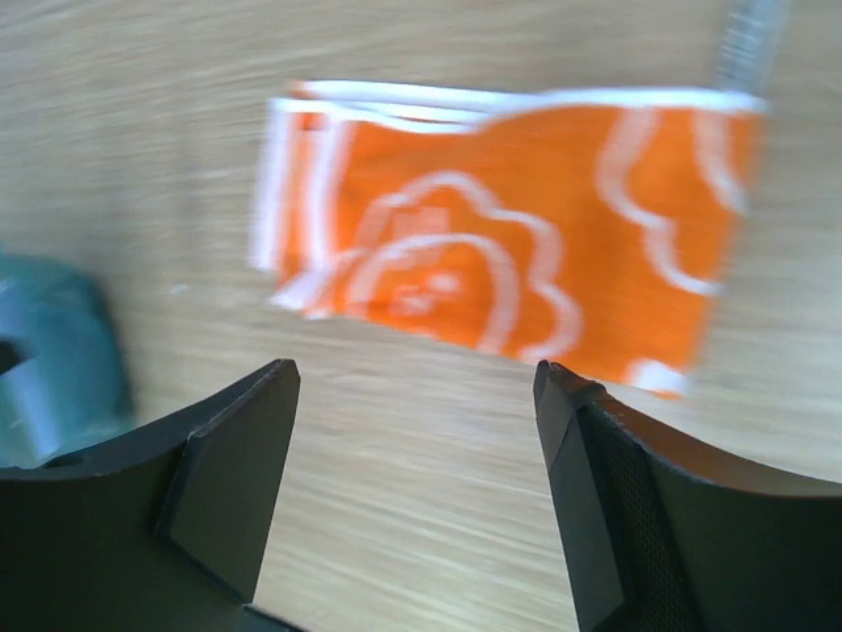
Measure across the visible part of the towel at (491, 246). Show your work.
Real span ≈ 12.9 cm
Edge pixels: (473, 347), (519, 94)
Span in the image = sqrt((519 - 473)^2 + (347 - 94)^2) = 257 px
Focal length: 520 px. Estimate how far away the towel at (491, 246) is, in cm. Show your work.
Distance = focal length * real span / span in the image = 520 * 12.9 / 257 = 26.1 cm
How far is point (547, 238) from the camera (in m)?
0.25
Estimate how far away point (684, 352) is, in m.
0.23
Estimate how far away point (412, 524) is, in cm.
33.1
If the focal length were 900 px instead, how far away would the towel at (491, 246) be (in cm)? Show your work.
Distance = focal length * real span / span in the image = 900 * 12.9 / 257 = 45.2 cm
